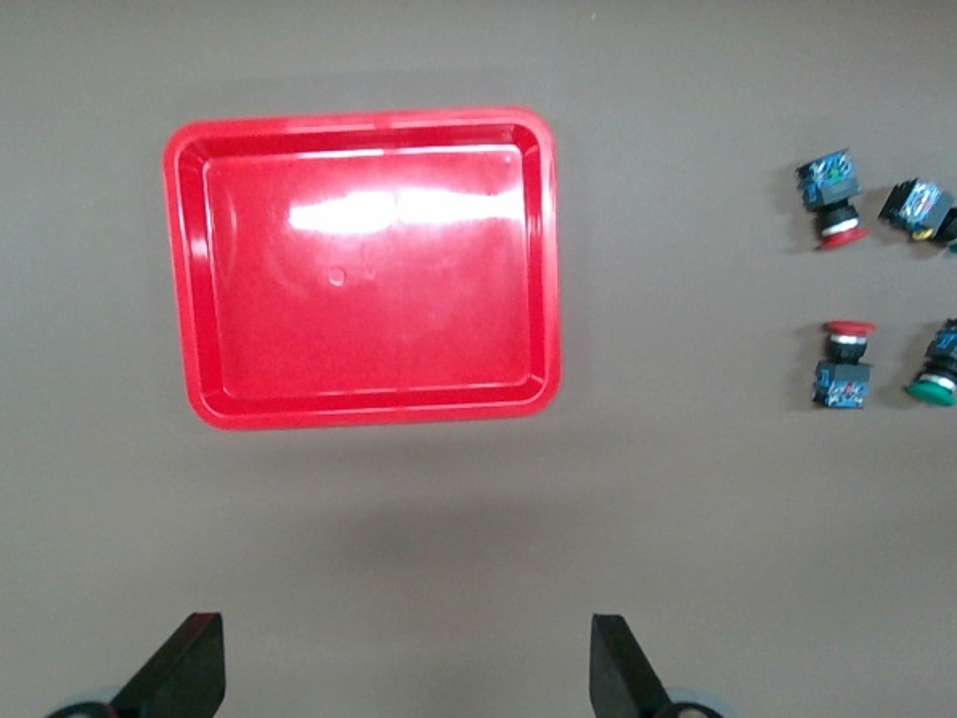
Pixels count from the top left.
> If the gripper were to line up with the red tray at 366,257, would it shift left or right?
left
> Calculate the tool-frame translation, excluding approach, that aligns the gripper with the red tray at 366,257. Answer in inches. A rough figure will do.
left: 2 in, up: 6 in
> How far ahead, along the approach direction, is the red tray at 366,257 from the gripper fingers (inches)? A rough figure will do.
roughly 16 in
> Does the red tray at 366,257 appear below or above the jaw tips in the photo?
above
